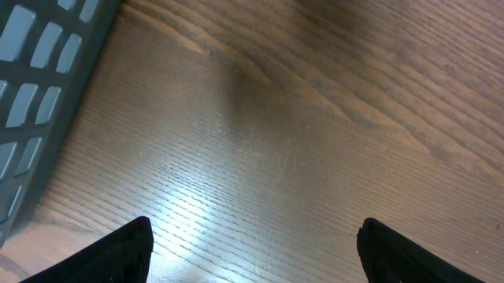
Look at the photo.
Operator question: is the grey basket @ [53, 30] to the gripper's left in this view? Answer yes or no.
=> Yes.
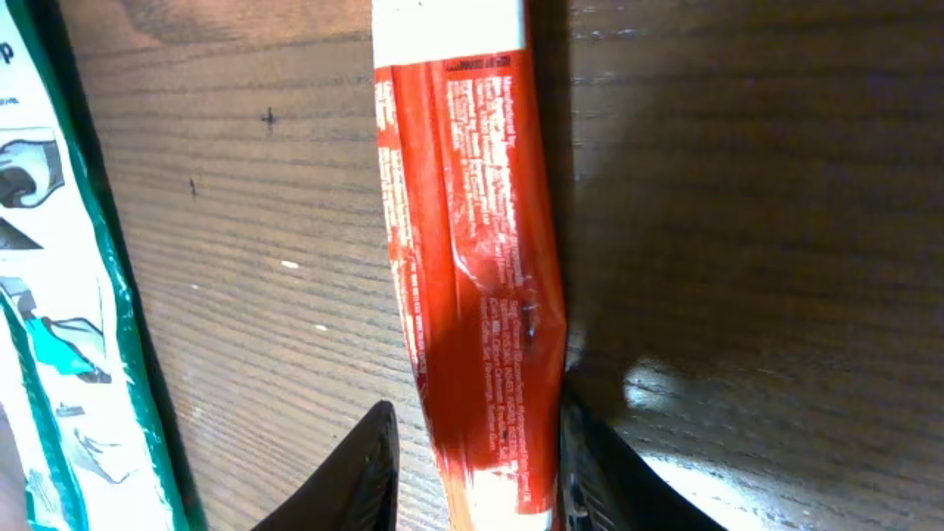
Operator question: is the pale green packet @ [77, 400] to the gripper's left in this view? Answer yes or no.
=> Yes.
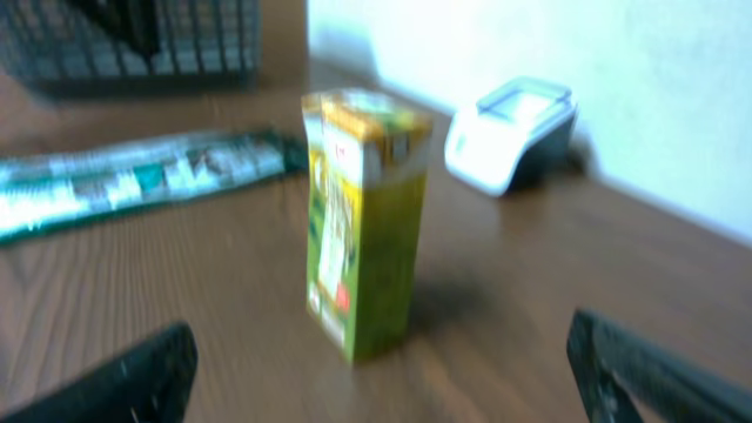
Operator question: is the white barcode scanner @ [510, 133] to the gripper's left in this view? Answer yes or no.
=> No.
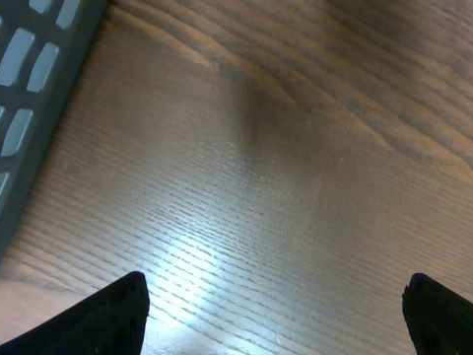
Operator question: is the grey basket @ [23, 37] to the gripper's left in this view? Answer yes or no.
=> Yes.
